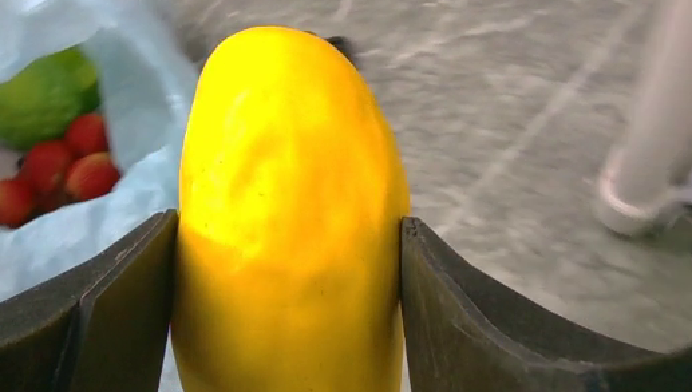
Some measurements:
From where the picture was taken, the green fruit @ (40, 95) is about 16.3 in away.
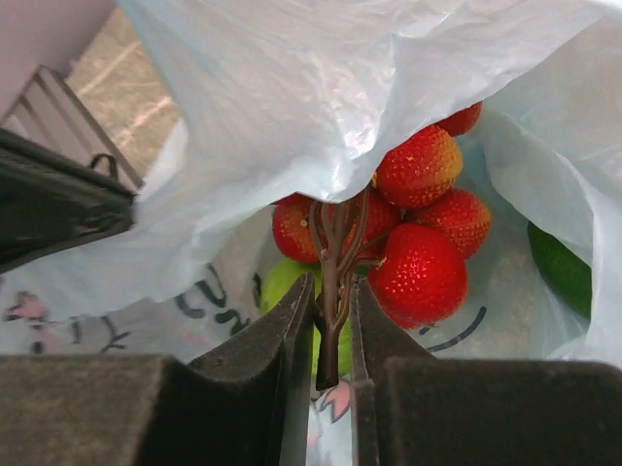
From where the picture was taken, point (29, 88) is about 19.2 in away.
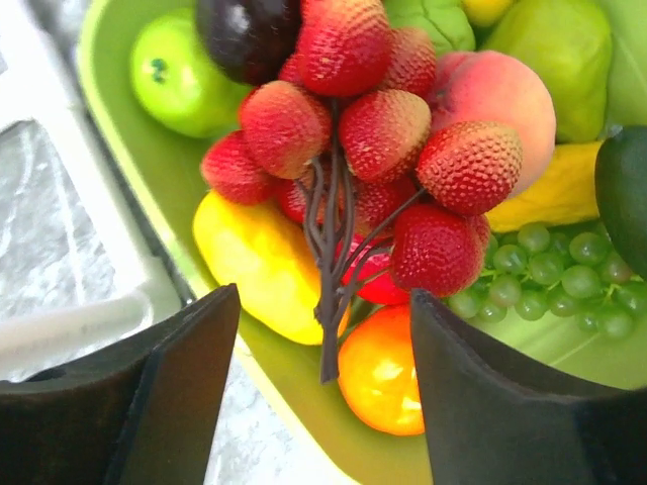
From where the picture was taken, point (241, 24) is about 8.3 in away.
